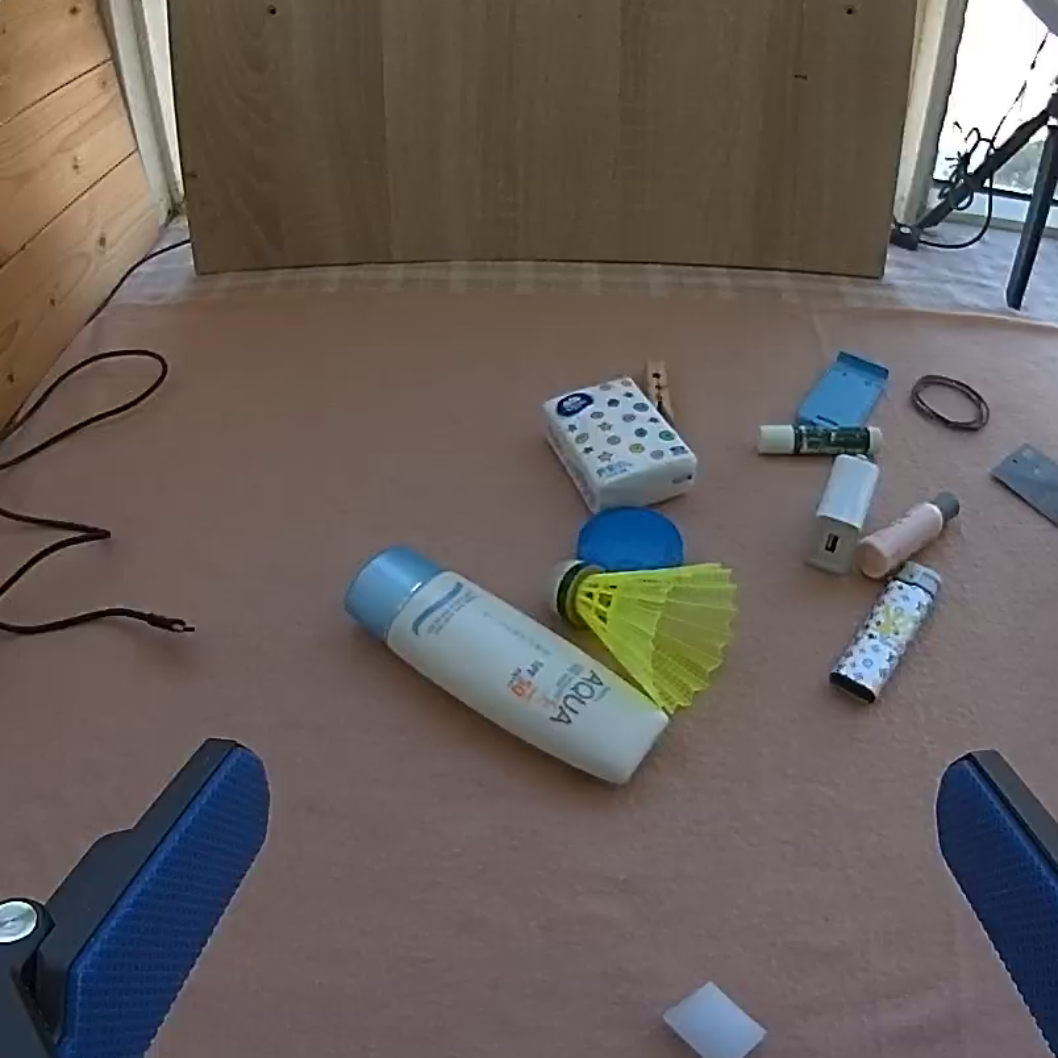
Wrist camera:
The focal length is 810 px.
How wide should I open the fingers to get around the sunscreen bottle? Tell me briefly.
For the sunscreen bottle, the width is 1.8 inches.
what is distance between the lighter at pixel x=884, y=632 and the yellow shuttlecock at pixel x=661, y=625
Tell me briefly.
Straight-line distance, the lighter to the yellow shuttlecock: 4.3 inches.
